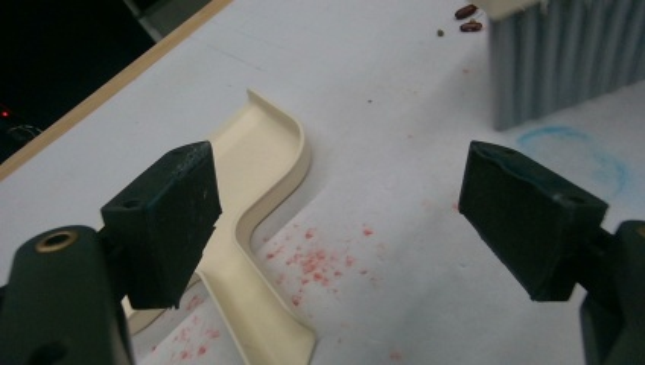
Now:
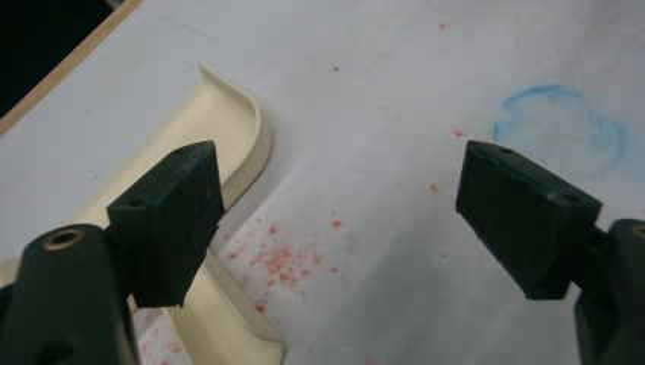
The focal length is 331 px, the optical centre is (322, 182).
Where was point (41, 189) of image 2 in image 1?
[90, 188]
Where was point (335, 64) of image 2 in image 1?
[369, 97]
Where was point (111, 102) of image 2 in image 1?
[160, 116]
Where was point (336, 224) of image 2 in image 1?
[367, 233]
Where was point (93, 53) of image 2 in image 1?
[145, 73]
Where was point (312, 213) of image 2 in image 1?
[345, 223]
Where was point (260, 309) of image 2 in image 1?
[295, 303]
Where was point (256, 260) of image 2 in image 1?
[292, 261]
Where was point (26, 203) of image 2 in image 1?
[75, 199]
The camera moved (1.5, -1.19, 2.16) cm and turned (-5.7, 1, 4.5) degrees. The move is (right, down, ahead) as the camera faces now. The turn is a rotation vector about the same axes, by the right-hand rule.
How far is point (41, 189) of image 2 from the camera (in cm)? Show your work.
In image 1: (90, 188)
Lens distortion: small
With the camera's turn undone = (90, 188) rotated by (5.7, -1, -4.5) degrees = (81, 174)
Shift in x = 81 - 41 = 40 px
Pixels from centre = 81 - 322 = -241 px
Depth = (focal length * move right - pixels from centre * move ahead) / shift = (331 * 1.5 - (-241) * 2.16) / 40 = (496.5 - (-520.56)) / 40 = 1017.06 / 40 = 25.4 cm
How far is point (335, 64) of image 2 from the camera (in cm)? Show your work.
In image 1: (369, 97)
Lens distortion: small
With the camera's turn undone = (369, 97) rotated by (5.7, -1, -4.5) degrees = (356, 58)
Shift in x = 356 - 335 = 21 px
Pixels from centre = 356 - 322 = 34 px
Depth = (focal length * move right - pixels from centre * move ahead) / shift = (331 * 1.5 - 34 * 2.16) / 21 = (496.5 - 73.44) / 21 = 423.06 / 21 = 20.1 cm
